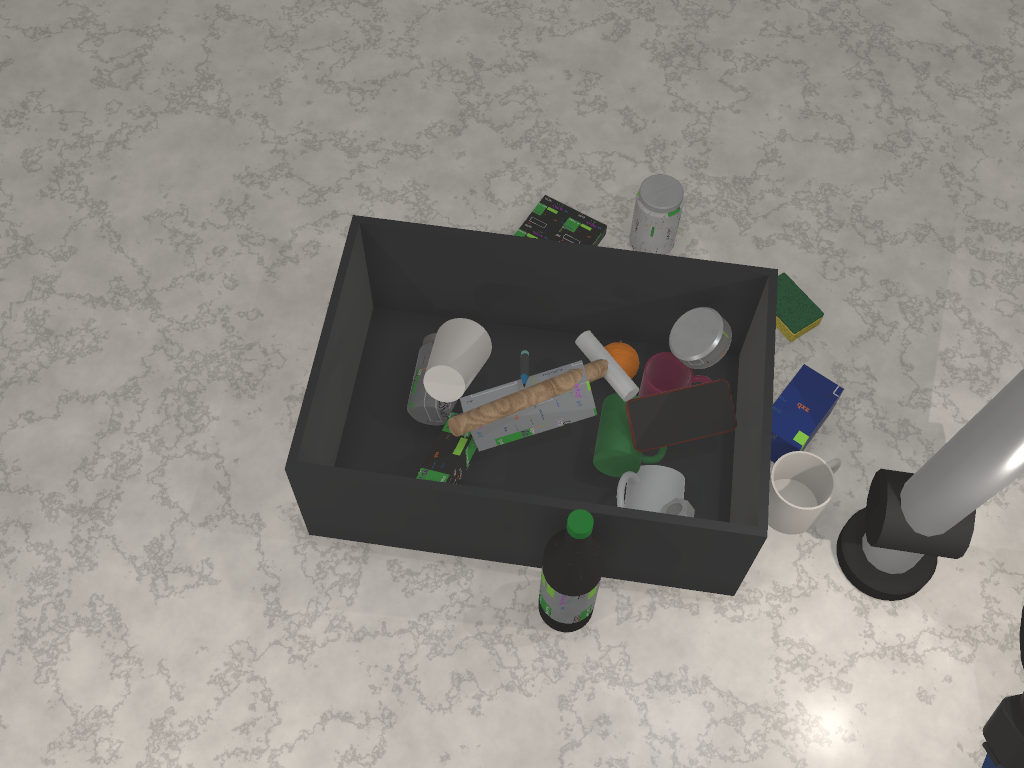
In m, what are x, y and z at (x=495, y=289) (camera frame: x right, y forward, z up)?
(-0.025, 1.709, 0.141)

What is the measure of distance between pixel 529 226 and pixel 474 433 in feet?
1.461

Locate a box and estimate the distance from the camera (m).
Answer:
(535, 414), 1.560 m

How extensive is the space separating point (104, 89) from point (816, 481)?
4.539 ft

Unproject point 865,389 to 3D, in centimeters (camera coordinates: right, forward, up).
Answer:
(53.9, 174.6, -0.8)

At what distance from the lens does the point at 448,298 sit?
174.9cm

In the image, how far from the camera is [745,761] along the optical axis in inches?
58.07

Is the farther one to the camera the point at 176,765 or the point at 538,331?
the point at 538,331

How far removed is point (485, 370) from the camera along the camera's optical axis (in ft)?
5.739

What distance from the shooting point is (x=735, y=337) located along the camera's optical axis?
1727mm

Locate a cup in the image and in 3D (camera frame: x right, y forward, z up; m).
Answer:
(456, 358), at (-0.075, 1.547, 0.034)

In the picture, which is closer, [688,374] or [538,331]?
[688,374]

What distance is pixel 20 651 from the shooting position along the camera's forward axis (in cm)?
153.1

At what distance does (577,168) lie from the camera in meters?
1.949

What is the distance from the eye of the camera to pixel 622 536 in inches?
57.31

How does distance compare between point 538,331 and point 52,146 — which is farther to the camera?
point 52,146

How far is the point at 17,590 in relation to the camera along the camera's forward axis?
61.88 inches

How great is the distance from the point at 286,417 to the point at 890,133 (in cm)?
114.7

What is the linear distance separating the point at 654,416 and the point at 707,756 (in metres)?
0.449
